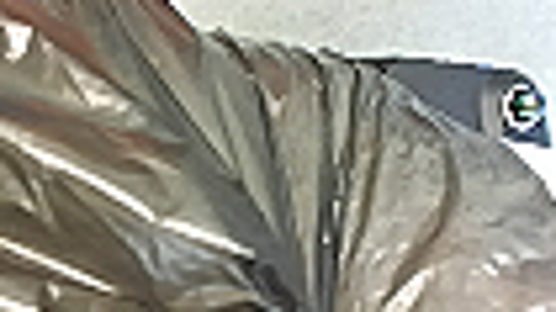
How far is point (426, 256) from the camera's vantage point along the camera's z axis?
0.13 metres

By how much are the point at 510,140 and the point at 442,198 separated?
0.51 m

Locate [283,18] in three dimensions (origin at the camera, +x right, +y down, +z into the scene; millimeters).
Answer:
(6, -244, 877)

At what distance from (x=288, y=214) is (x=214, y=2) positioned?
0.75 meters

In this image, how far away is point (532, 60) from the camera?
1.13 metres

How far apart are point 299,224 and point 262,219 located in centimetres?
1.2

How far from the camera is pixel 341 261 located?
130 mm

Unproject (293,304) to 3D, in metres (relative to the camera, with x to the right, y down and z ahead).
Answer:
(0.004, 0.038, 0.122)

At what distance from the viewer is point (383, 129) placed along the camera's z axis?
0.494 ft

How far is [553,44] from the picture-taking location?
3.801ft

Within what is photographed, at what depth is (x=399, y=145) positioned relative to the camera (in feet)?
0.49

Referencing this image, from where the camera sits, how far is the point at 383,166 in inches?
5.62

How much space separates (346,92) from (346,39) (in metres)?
0.81

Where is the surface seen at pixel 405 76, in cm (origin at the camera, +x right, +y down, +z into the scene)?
(14.6, -9.2, 59.4)

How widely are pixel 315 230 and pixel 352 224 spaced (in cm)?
1.0

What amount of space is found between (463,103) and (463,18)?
1.670 feet

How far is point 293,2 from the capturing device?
0.89 metres

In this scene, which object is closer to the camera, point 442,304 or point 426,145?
point 442,304

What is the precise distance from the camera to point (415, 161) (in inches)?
5.76
